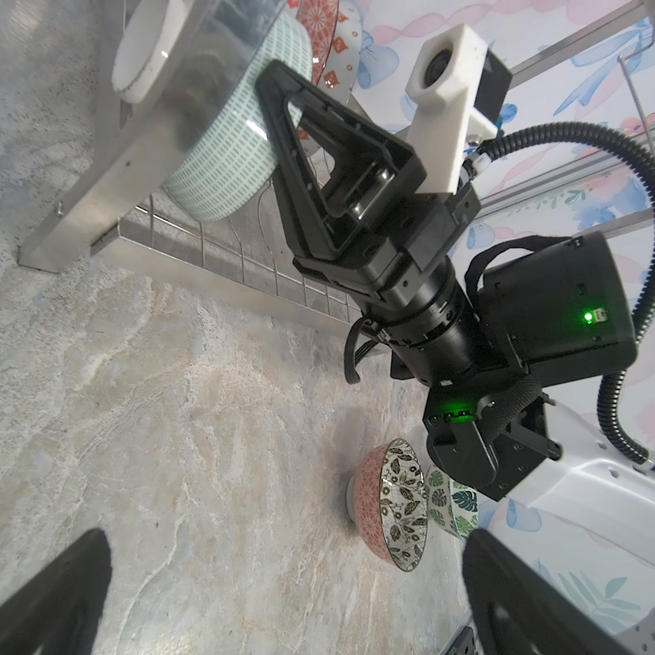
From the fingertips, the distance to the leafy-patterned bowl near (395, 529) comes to 36.8 cm.
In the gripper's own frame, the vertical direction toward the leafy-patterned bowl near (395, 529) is down.
